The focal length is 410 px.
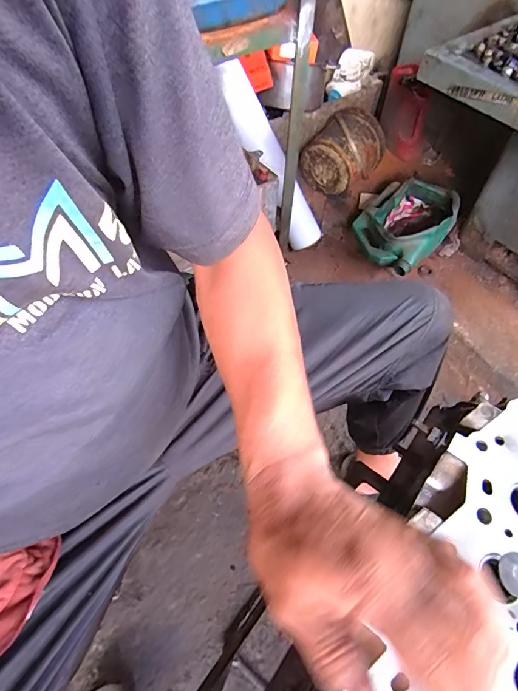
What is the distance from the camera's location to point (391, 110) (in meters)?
1.36

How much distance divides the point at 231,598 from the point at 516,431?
1.983ft

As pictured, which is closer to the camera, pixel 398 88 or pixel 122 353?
pixel 122 353

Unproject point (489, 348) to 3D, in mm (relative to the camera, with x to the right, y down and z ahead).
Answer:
(588, 7, 997)

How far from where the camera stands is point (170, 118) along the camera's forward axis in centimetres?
23.1

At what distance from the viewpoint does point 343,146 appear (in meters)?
1.14

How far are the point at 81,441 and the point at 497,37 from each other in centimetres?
79.3

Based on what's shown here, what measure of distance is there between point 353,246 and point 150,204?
100.5 cm

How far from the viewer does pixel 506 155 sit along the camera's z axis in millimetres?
953

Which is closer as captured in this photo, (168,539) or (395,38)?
(168,539)

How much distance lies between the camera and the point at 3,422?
255 mm

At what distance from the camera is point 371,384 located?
1.664 ft

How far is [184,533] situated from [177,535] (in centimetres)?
1.5

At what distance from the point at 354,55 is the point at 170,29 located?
1.54 metres

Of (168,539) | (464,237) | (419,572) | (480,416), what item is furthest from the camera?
(464,237)

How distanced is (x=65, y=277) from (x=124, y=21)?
12.9 centimetres

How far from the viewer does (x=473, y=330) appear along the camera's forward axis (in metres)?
1.02

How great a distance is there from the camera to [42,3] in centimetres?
16.9

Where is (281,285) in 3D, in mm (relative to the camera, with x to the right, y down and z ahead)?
(18, -46, 316)

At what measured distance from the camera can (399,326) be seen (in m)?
0.50

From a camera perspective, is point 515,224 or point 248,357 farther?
point 515,224

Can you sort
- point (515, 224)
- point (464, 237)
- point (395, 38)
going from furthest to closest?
point (395, 38) → point (464, 237) → point (515, 224)

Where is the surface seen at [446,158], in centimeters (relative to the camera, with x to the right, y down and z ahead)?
(63.9, -63.6, 133.2)
